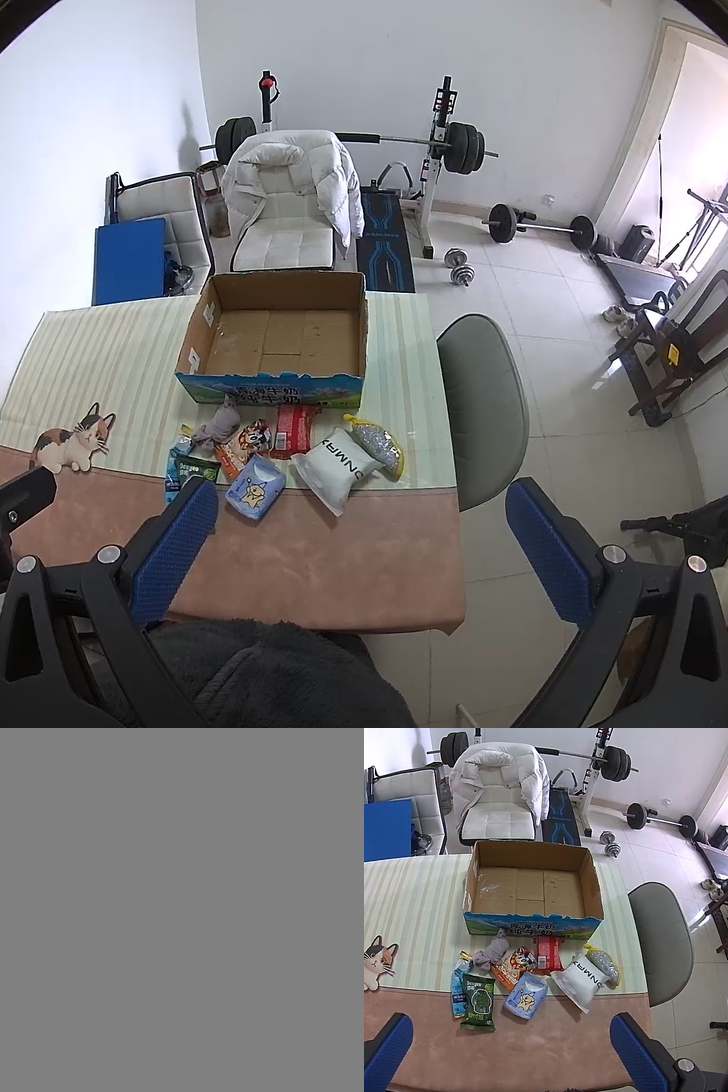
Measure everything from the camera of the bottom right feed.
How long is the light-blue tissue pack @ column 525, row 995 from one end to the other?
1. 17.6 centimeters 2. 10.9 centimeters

2.

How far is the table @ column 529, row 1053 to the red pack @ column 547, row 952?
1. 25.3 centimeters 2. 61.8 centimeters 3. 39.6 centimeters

1.

